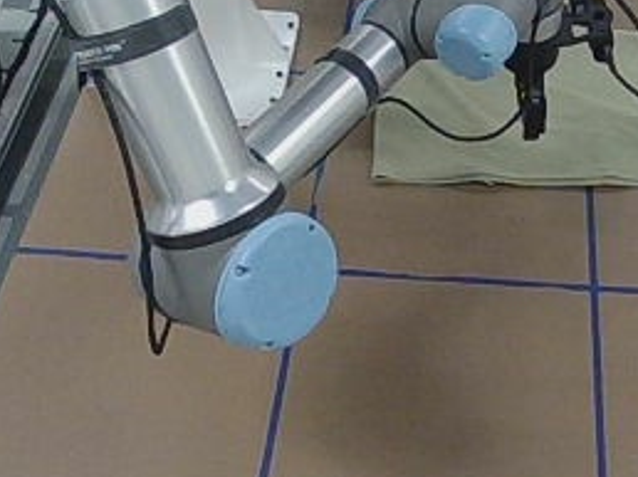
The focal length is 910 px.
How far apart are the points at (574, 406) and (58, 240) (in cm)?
74.2
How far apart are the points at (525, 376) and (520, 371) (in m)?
0.009
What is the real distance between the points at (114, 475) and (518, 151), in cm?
72.8
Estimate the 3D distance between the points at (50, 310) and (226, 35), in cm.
48.7
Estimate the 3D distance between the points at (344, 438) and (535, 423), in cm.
23.3
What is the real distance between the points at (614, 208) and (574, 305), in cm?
18.6
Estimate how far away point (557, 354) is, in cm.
117.5
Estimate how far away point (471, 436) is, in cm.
111.0
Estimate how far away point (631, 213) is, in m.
1.315
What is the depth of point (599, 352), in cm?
118.1
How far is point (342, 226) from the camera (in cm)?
129.3
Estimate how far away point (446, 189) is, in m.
1.341
